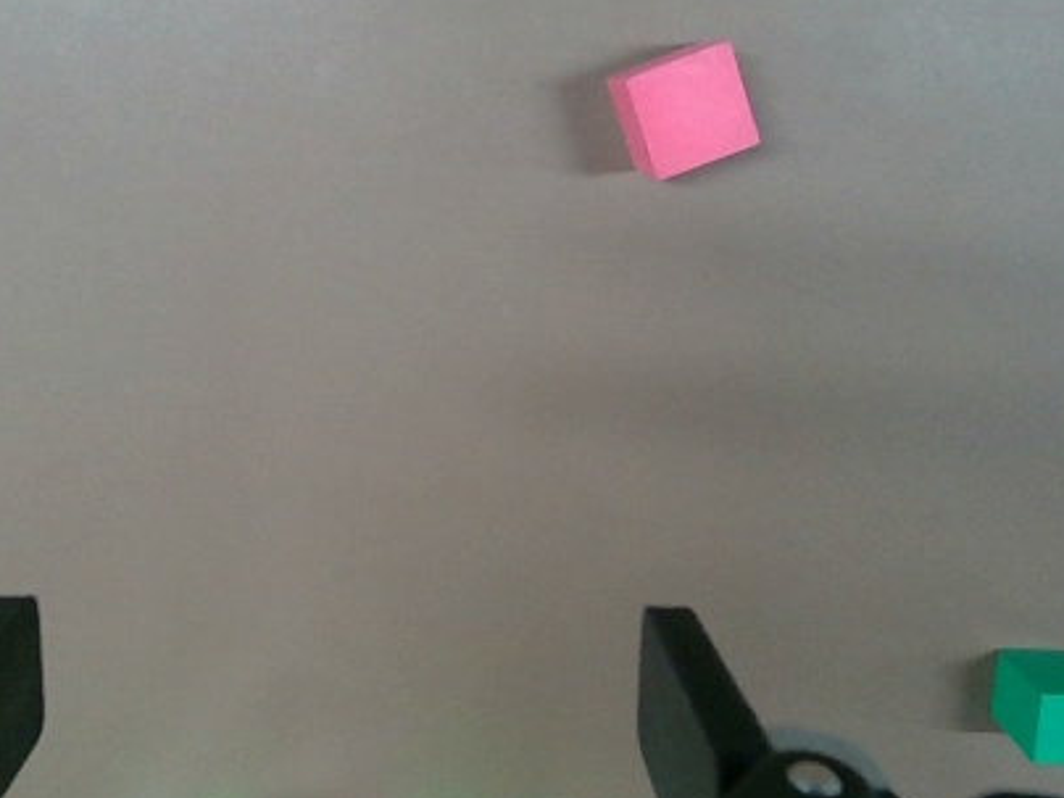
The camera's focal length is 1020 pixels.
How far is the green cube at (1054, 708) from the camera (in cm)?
61.7
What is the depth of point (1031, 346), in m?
0.635
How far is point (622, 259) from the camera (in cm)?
63.2
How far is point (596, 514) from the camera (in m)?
0.665
